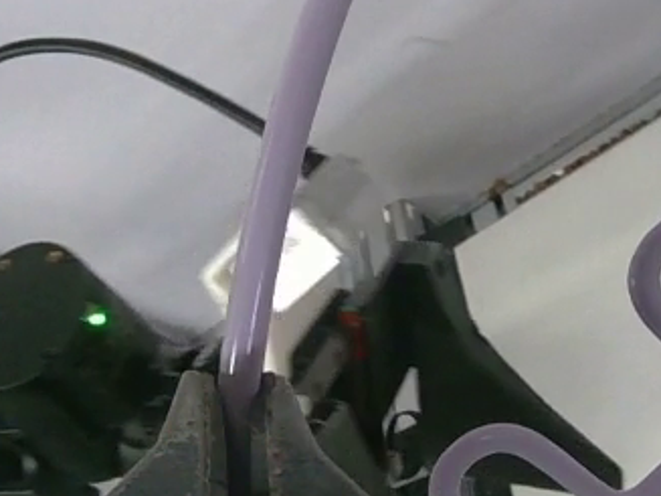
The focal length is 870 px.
Tell me how far into the scene pixel (x=332, y=122) sits, measured from the camera.
Answer:
27.6 inches
what depth is pixel (x=641, y=142) at
Answer:
24.5 inches
which one is more distant pixel (x=199, y=142) or pixel (x=197, y=407)
Answer:
pixel (x=199, y=142)
Q: distance between pixel (x=197, y=407) and pixel (x=245, y=424)?
Answer:
0.3 inches
